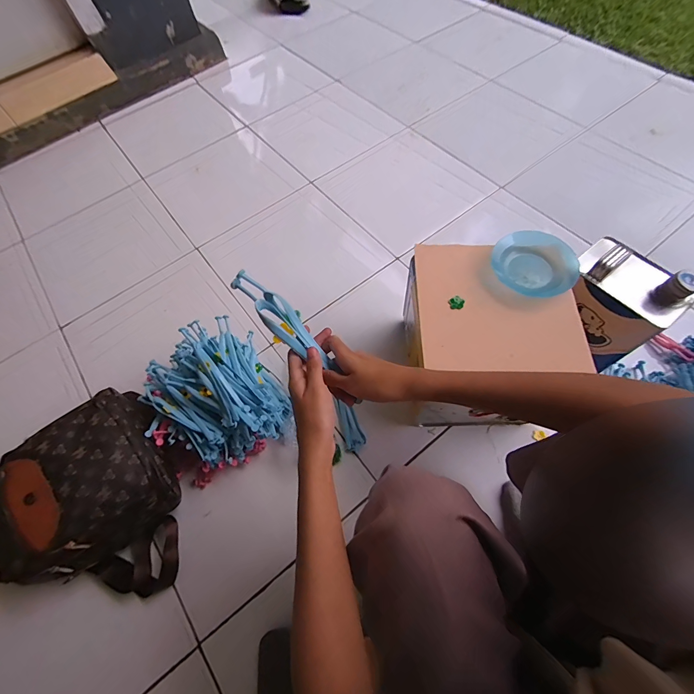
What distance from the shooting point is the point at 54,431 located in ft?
1.924

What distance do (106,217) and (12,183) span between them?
34.7cm

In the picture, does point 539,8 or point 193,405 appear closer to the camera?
point 193,405

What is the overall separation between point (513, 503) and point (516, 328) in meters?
0.312

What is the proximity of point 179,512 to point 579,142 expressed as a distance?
1.435 metres

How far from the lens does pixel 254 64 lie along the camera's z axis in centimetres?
137.7

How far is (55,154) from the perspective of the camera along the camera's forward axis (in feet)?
3.872

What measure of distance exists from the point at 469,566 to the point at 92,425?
0.629 meters

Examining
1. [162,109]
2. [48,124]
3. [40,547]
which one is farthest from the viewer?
[162,109]

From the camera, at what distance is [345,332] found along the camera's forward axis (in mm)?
998

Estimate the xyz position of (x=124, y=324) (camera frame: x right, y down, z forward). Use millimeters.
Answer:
(-555, -56, 860)

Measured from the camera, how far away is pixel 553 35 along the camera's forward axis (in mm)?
1281

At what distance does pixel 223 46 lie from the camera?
1352 mm

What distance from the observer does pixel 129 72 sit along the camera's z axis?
1210 mm

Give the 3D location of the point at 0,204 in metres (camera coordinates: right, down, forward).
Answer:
(-1.101, -0.454, 1.096)

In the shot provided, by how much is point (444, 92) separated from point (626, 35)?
114.9cm

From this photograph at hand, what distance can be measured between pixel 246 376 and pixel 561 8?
235.1cm

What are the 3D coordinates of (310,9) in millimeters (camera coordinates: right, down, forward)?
(-159, -1458, 1490)

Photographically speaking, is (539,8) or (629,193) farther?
(539,8)

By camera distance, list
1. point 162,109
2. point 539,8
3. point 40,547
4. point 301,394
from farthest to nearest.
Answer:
point 539,8 → point 162,109 → point 40,547 → point 301,394

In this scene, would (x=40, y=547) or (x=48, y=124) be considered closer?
(x=40, y=547)

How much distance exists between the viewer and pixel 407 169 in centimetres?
113.1

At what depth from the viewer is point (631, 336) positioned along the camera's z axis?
21.53 inches
